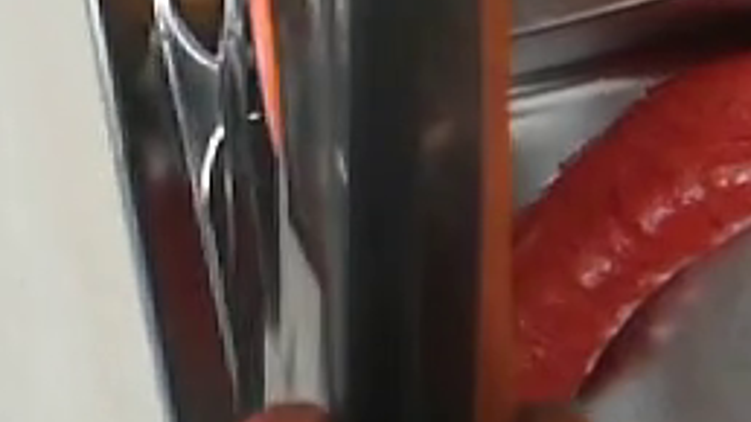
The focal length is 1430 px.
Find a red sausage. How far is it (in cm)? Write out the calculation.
Pixel: (734, 132)
Edges: (589, 143), (694, 260)
Size in pixels = √((694 - 589)² + (260 - 143)²) = 157 px
Actual size ≈ 2.6 cm
Depth = focal length · actual size / size in pixels = 1430 · 2.6 / 157 = 23.7 cm
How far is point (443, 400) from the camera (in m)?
0.09
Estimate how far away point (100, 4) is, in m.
0.27
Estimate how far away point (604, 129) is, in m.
0.24
